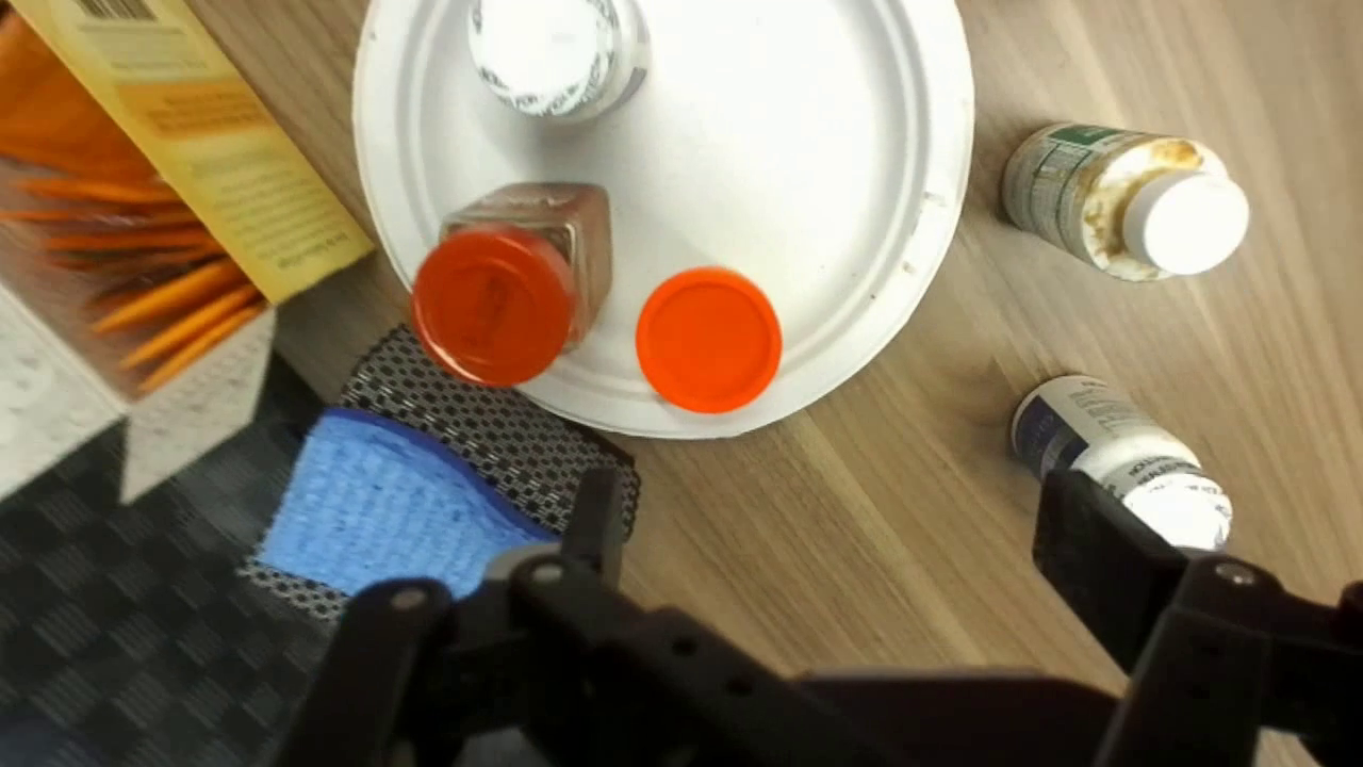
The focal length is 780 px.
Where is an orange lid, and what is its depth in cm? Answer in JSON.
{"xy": [707, 339], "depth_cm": 26.8}
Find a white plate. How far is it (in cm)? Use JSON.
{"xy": [778, 161], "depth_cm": 29.5}
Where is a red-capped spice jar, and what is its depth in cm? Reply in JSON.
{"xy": [513, 278], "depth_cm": 20.1}
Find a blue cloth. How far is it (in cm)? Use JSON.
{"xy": [390, 512], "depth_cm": 26.2}
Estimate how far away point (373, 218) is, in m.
0.293
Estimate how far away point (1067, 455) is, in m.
0.284
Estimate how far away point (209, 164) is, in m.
0.247
